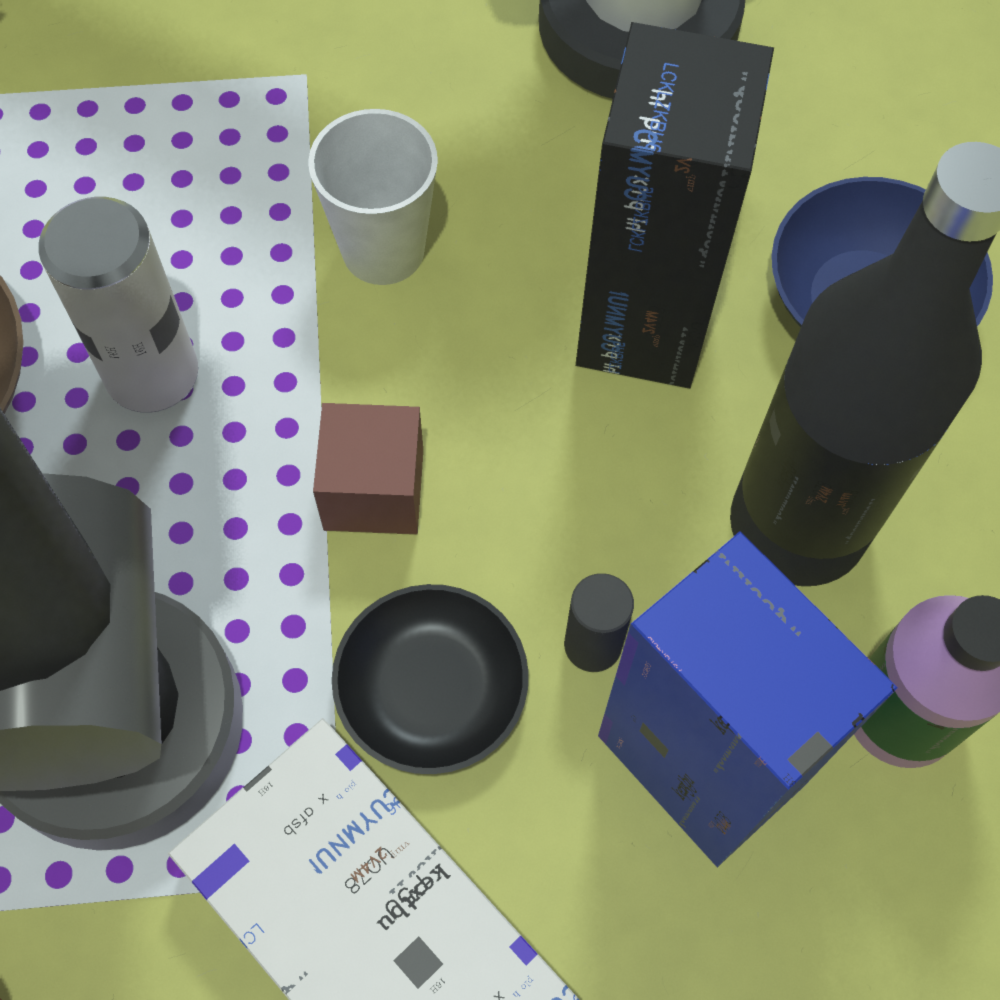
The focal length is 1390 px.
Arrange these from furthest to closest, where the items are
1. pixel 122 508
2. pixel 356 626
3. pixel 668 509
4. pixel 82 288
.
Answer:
pixel 668 509 > pixel 356 626 > pixel 82 288 > pixel 122 508

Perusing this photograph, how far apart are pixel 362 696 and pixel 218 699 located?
74 mm

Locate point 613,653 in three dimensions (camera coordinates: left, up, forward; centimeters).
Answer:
(-5.7, -7.7, 69.6)

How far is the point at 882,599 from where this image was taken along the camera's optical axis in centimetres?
73.7

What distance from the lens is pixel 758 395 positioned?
78.6 centimetres

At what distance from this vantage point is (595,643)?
67.5 cm

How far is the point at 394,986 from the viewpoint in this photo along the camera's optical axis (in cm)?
61.9

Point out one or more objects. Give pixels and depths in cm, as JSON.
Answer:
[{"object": "bottle", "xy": [873, 383], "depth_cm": 55.9}, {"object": "cube", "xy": [369, 468], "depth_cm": 70.8}]

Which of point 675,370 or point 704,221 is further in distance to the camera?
point 675,370

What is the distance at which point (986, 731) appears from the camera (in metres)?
0.71

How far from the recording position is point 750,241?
2.720 ft

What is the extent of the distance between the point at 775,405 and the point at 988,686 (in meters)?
0.15

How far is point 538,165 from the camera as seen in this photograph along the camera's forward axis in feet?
2.79

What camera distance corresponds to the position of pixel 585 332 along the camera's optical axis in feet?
2.48

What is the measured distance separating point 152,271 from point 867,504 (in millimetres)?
361

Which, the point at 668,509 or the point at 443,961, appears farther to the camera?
the point at 668,509

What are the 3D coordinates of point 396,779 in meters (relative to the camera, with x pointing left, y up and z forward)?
(0.052, -0.140, 0.694)

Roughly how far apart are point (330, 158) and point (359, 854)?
1.235 ft
